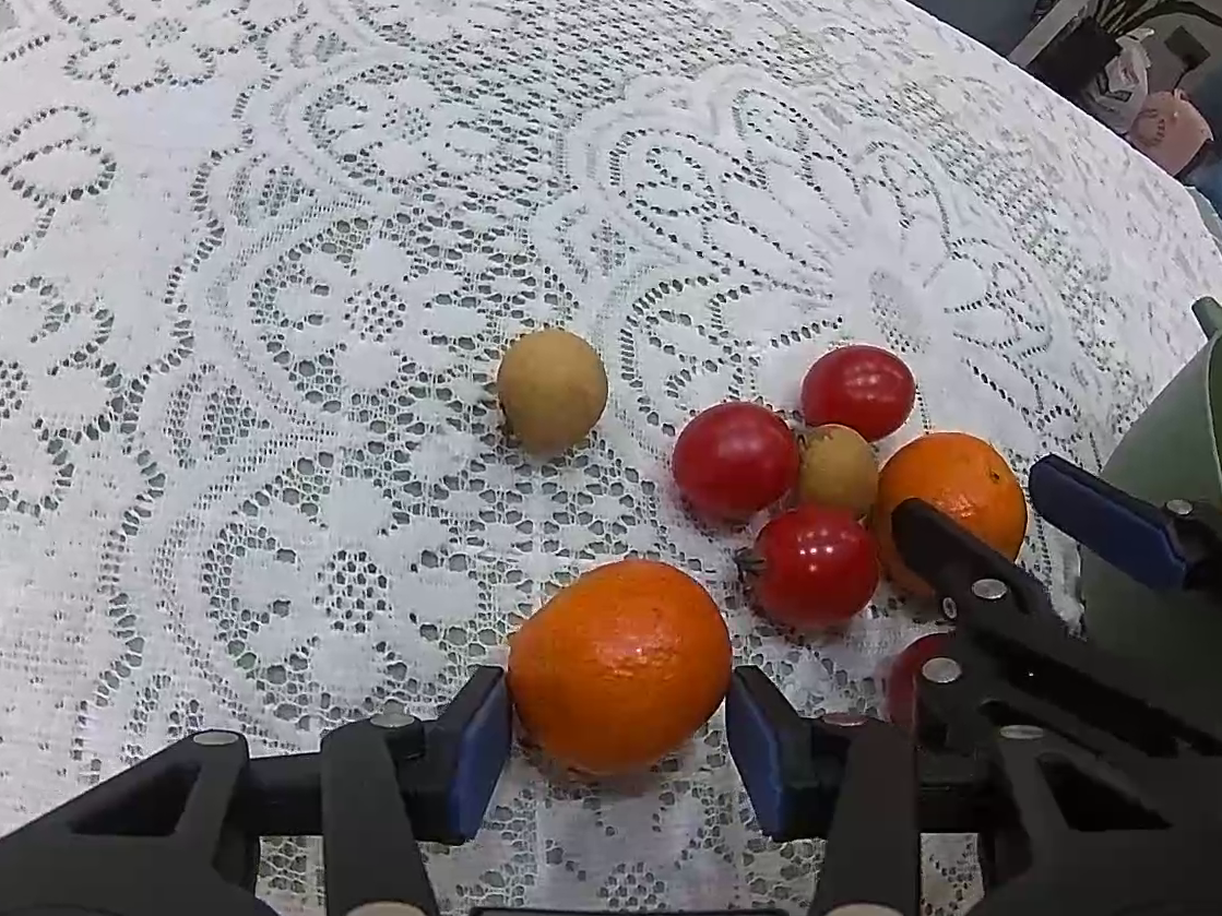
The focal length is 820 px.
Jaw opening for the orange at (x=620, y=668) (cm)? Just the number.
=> 4.0
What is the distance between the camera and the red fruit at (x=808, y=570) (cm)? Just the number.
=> 18.5
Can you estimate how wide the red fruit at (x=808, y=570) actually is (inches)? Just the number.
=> 1.3
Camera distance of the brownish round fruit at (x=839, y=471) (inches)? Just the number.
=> 8.0
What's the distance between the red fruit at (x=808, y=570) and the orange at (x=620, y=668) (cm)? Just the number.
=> 6.8
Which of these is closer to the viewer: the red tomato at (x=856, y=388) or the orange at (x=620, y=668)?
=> orange
